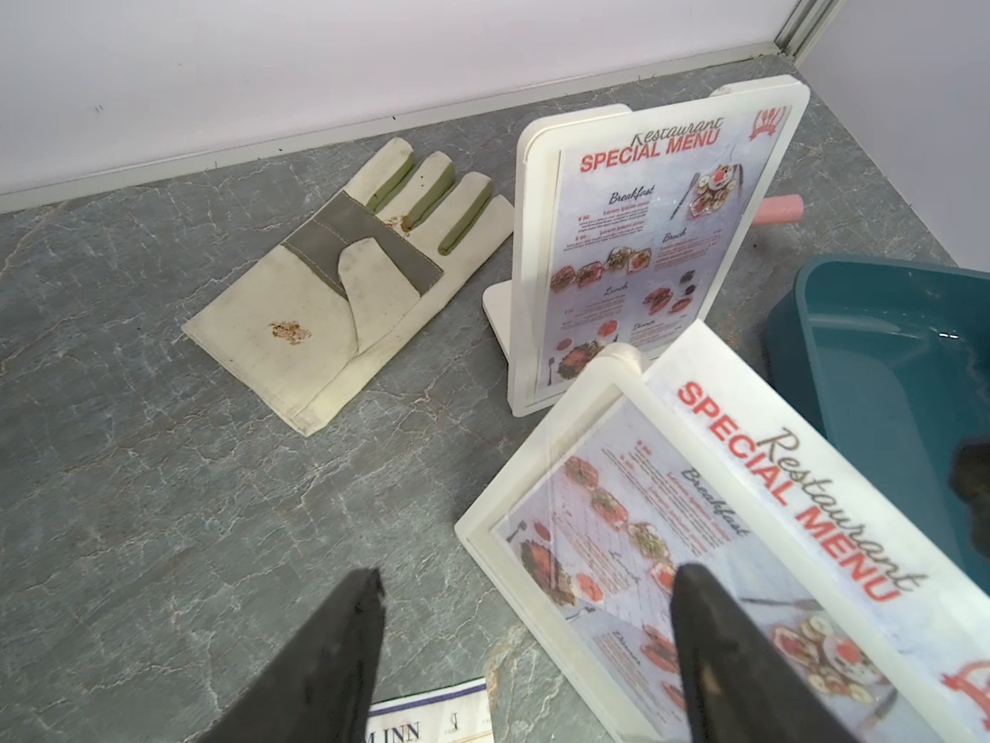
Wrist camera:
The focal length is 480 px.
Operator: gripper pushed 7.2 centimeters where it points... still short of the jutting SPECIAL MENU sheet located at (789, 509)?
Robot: no
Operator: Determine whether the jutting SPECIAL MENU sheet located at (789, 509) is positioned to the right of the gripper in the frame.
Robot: yes
